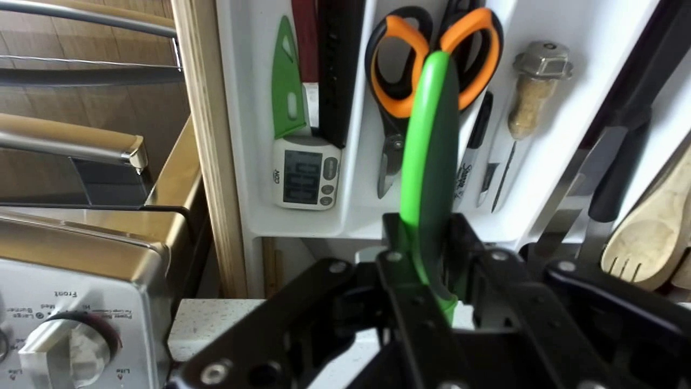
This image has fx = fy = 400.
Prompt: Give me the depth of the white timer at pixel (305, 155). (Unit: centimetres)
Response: 35 cm

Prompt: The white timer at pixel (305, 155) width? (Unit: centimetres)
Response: 6 cm

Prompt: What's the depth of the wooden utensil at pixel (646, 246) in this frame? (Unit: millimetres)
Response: 397 mm

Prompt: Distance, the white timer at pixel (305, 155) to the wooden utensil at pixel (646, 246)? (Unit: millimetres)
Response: 350 mm

